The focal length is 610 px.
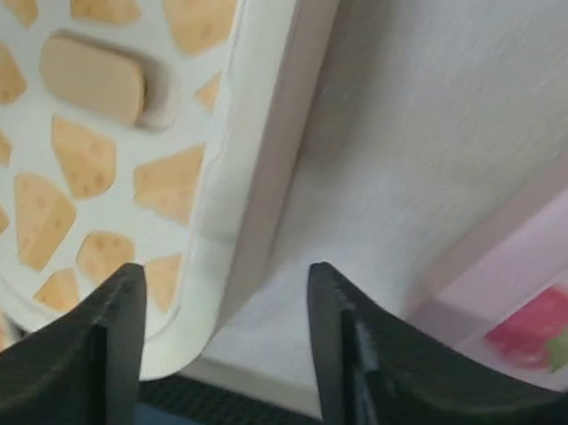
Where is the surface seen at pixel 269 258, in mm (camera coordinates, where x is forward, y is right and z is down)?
(219, -5, 16)

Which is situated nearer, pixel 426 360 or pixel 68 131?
pixel 426 360

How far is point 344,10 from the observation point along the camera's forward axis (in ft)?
0.619

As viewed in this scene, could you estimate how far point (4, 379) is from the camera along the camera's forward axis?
0.077 m

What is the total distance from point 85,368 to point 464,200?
5.43 inches

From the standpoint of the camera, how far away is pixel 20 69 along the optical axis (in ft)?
0.575

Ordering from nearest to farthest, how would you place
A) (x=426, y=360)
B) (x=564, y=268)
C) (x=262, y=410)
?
(x=426, y=360), (x=564, y=268), (x=262, y=410)

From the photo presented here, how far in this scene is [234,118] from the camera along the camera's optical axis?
0.154m

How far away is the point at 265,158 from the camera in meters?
0.164

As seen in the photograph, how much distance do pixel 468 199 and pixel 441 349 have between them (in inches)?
4.08

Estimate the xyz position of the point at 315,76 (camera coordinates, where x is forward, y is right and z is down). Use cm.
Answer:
(18.5, 0.9, -4.1)

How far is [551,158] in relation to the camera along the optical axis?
180mm

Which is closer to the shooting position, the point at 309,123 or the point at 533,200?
the point at 533,200

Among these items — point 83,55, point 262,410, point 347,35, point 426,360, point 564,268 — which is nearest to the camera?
point 426,360

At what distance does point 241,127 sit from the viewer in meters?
0.155

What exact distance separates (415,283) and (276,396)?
0.071 m

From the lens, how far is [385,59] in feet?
0.618

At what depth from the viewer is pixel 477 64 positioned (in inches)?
7.10

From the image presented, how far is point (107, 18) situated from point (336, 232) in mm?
100

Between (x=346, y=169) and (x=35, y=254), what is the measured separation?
0.342 feet

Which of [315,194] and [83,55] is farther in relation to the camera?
[315,194]

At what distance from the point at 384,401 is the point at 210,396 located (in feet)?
0.535

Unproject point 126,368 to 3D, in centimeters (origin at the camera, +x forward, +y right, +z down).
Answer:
(11.5, -3.0, 2.9)
